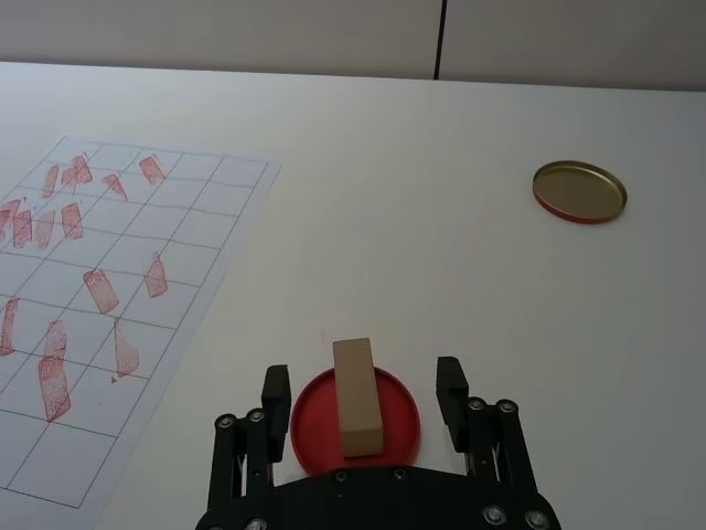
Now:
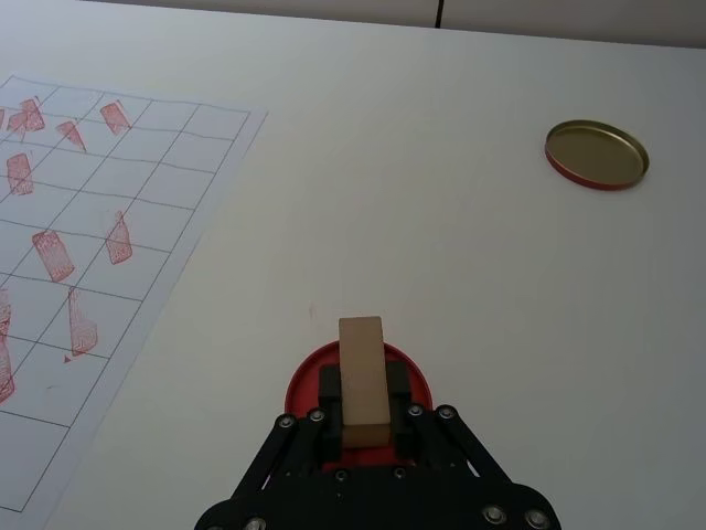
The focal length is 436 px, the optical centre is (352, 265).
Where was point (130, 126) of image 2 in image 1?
[165, 177]
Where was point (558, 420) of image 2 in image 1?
[542, 431]
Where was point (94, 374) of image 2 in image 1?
[136, 393]
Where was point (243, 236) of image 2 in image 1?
[263, 272]
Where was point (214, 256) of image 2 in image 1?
[238, 289]
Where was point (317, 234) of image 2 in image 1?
[327, 269]
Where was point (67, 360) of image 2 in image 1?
[114, 380]
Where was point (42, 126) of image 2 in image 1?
[90, 179]
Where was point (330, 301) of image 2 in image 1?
[339, 328]
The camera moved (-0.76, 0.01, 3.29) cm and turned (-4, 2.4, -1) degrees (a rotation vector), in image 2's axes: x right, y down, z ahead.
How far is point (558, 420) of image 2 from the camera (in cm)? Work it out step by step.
In image 1: (542, 431)
Lens distortion: small
Without the rotation = (542, 431) rotated by (4, -2.4, 1) degrees = (514, 398)
Disparity in x = 514 - 558 = -44 px
Pixels from centre = 514 - 352 = 162 px
Depth = (focal length * move right - pixels from centre * move ahead) / disparity = (436 * (-0.76) - 162 * 3.29) / (-44) = (-331.36 - 532.98) / (-44) = -864.34 / (-44) = 19.6 cm
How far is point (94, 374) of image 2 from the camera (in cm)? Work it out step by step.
In image 1: (136, 393)
Lens distortion: small
Without the rotation = (136, 393) rotated by (4, -2.4, 1) degrees = (115, 359)
Disparity in x = 115 - 94 = 21 px
Pixels from centre = 115 - 352 = -237 px
Depth = (focal length * move right - pixels from centre * move ahead) / disparity = (436 * (-0.76) - (-237) * 3.29) / 21 = (-331.36 - (-779.73)) / 21 = 448.37 / 21 = 21.4 cm
